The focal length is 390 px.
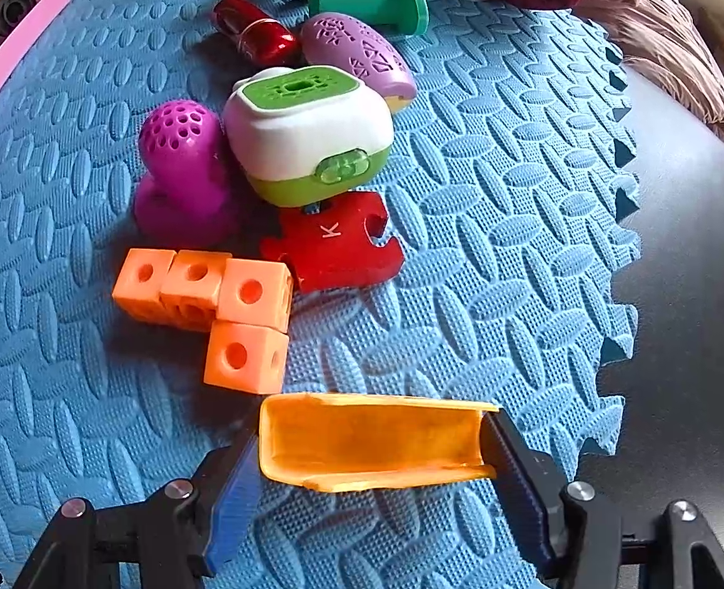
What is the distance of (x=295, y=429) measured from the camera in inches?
4.15

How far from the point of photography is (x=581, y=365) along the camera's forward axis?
142mm

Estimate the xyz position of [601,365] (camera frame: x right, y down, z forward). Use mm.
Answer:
(106, 31, 144)

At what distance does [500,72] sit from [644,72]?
272 millimetres

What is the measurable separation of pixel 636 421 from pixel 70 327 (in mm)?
253

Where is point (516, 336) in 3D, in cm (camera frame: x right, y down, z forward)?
(6.1, 1.6, 14.3)

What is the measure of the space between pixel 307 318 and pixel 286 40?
0.13m

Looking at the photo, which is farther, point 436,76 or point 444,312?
point 436,76

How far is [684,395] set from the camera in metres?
0.15

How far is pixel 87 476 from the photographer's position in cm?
10.8

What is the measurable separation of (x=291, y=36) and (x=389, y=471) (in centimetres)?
18.8

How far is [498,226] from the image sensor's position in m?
0.16

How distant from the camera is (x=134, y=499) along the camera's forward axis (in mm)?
109

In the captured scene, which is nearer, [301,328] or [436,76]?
[301,328]

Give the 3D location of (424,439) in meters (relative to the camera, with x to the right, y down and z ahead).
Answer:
(0.018, 0.043, 0.106)

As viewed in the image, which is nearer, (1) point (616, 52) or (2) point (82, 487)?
(2) point (82, 487)

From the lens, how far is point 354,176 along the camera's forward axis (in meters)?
0.12

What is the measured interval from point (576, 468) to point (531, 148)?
6.18 inches

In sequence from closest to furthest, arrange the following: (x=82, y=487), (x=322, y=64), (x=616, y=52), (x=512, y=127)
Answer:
(x=82, y=487) → (x=322, y=64) → (x=512, y=127) → (x=616, y=52)

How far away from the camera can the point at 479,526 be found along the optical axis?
0.388 ft

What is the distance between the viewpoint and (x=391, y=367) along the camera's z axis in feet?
0.44

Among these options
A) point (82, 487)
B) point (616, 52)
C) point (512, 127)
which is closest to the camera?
point (82, 487)

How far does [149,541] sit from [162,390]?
77mm
